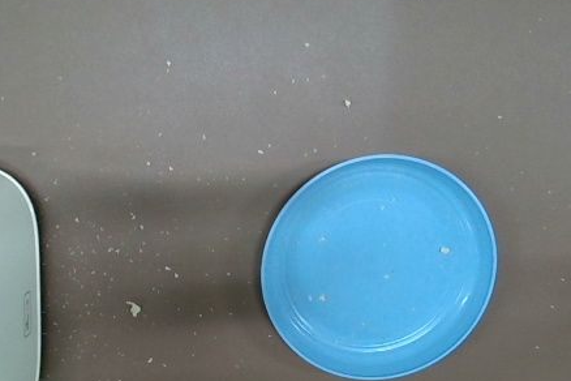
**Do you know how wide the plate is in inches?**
around 7.9 inches

